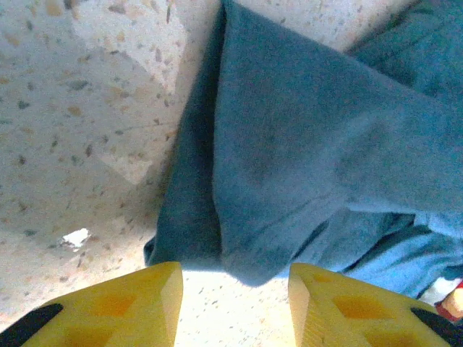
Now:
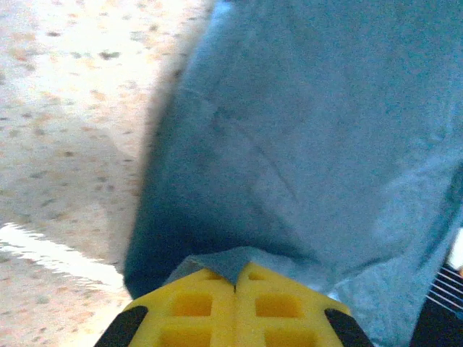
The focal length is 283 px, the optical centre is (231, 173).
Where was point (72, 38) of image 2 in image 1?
out of view
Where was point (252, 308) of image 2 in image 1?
on the gripper
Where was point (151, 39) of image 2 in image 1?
out of view
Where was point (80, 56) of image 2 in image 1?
out of view
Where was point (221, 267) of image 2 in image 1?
on the gripper
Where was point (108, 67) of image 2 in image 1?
out of view
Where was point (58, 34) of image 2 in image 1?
out of view
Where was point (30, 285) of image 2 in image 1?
out of view
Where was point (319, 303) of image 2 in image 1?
on the gripper
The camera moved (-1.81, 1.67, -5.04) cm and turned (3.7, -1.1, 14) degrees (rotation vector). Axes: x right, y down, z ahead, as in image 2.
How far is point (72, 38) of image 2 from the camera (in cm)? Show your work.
In image 1: out of view, so can't triangulate
Estimated depth: about 8.6 cm
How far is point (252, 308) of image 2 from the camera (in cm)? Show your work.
In image 1: it moves with the camera, so can't triangulate
Estimated depth: about 6.3 cm
